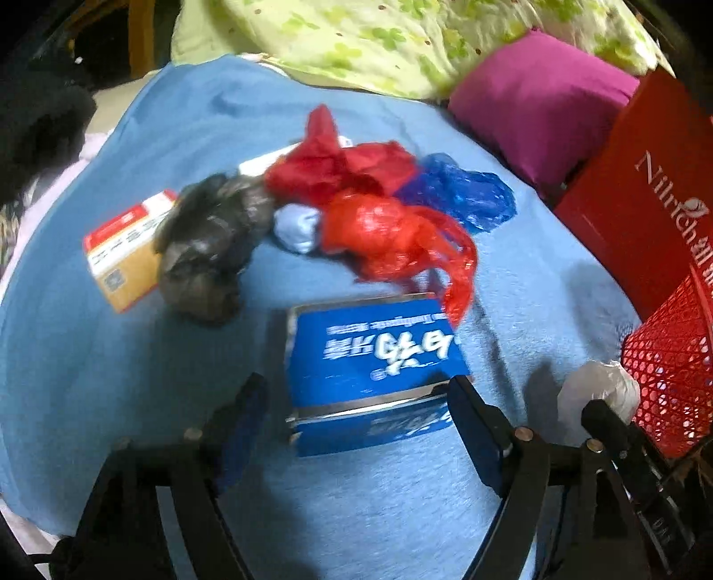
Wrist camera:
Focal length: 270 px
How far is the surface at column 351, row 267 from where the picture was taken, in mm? 189 millimeters
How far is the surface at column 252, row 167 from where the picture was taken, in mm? 199 millimeters
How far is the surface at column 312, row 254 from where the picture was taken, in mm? 191 millimeters
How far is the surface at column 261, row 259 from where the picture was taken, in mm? 184 millimeters
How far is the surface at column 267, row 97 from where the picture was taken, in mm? 353 millimeters
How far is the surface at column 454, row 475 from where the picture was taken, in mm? 124 millimeters
